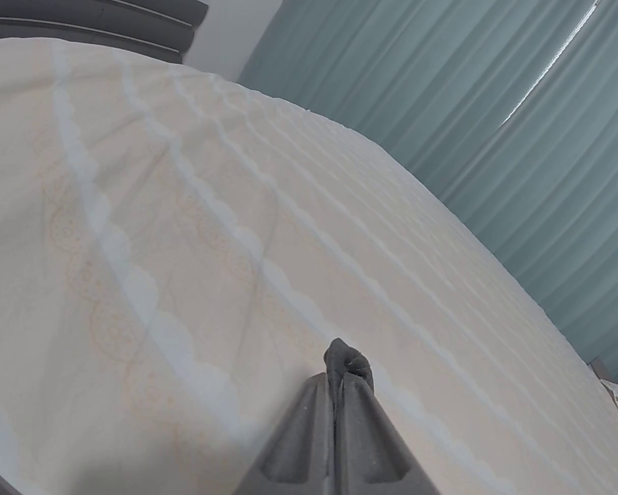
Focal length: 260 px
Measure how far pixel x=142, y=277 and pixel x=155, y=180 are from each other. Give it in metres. approx. 0.078 m
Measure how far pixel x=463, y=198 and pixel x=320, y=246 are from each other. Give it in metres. approx. 1.240 m
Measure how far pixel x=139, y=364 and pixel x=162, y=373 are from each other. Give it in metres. approx. 0.009 m
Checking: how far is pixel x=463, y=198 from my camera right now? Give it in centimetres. approx. 117.0 cm
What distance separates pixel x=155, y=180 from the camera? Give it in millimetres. approx. 160 mm
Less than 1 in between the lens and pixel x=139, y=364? no
